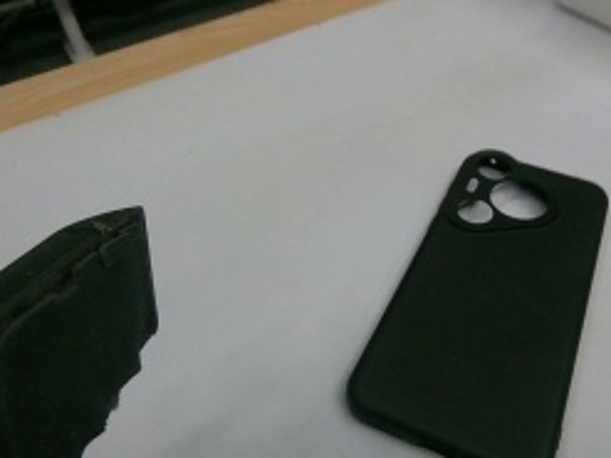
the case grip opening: 7 cm.
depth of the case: 22 cm.
